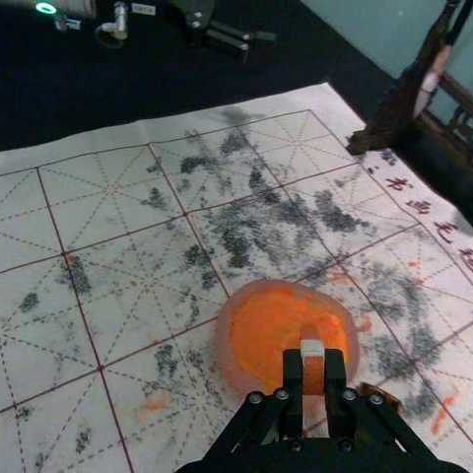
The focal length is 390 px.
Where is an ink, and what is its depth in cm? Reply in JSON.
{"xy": [262, 343], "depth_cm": 26.4}
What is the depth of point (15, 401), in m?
0.234
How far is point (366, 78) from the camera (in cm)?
52.9
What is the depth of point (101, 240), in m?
0.309
